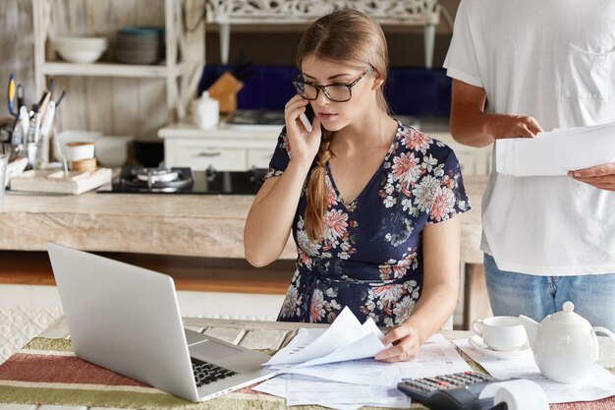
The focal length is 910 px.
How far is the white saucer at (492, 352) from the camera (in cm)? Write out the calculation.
Opposite edges: (469, 342), (530, 351)
Real span ≈ 11.9 cm
Span in the image = sqrt((530 - 469)^2 + (351 - 342)^2) = 62 px
Depth = focal length * real span / span in the image = 910 * 11.9 / 62 = 174.7 cm
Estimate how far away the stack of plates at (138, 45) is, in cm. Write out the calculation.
Opposite edges: (112, 46), (164, 46)
Real span ≈ 27.2 cm
Span in the image = 164 - 112 = 52 px
Depth = focal length * real span / span in the image = 910 * 27.2 / 52 = 476.0 cm
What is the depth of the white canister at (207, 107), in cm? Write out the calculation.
Opposite edges: (205, 90), (205, 129)
Real span ≈ 19.8 cm
Span in the image = 129 - 90 = 39 px
Depth = focal length * real span / span in the image = 910 * 19.8 / 39 = 462.0 cm
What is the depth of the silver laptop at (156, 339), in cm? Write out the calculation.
Opposite edges: (56, 287), (275, 373)
Real span ≈ 41.1 cm
Span in the image = sqrt((275 - 56)^2 + (373 - 287)^2) = 235 px
Depth = focal length * real span / span in the image = 910 * 41.1 / 235 = 159.2 cm
